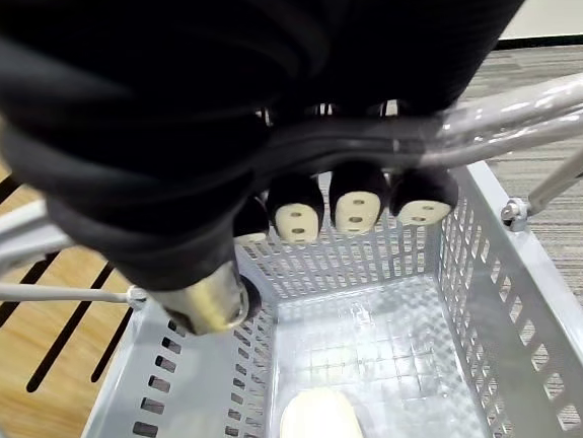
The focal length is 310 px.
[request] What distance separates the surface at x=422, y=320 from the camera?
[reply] Roughly 344 mm.
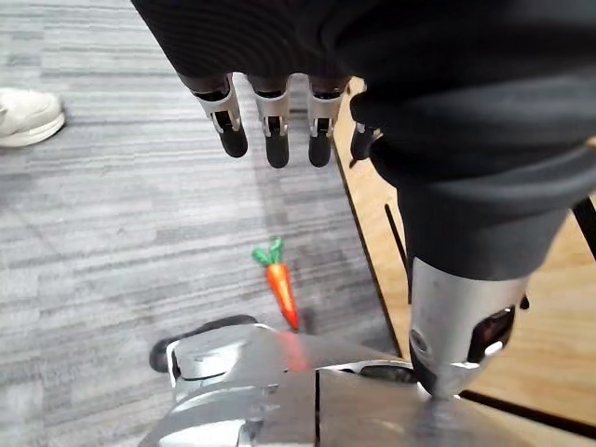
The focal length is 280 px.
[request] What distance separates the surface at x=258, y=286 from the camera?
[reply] Roughly 596 mm.
